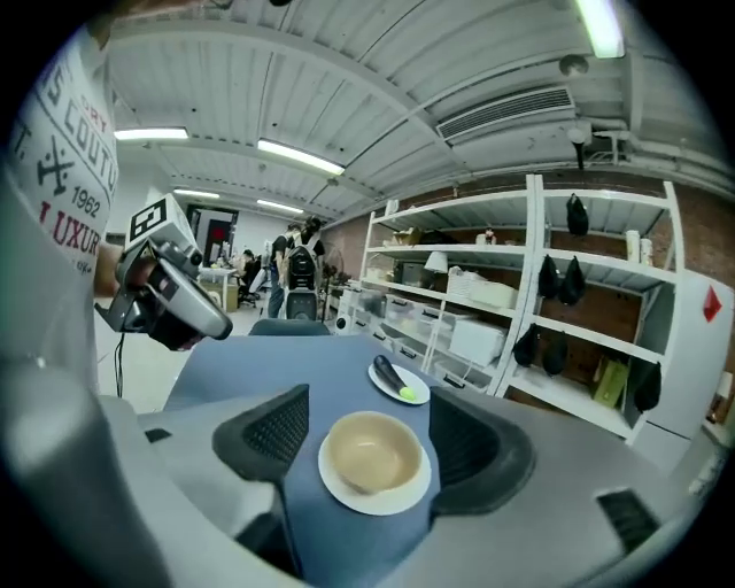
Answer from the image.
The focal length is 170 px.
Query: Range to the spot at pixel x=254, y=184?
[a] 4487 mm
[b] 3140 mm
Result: b
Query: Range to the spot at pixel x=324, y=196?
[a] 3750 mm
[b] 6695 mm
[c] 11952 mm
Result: a
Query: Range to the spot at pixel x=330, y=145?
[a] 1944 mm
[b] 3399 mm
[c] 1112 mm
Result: a
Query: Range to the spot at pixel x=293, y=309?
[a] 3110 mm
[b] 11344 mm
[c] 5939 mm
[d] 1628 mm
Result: d
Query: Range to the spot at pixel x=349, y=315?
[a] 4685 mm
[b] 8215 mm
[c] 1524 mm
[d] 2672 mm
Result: d
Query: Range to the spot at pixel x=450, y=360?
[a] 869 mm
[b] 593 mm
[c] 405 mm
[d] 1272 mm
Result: d
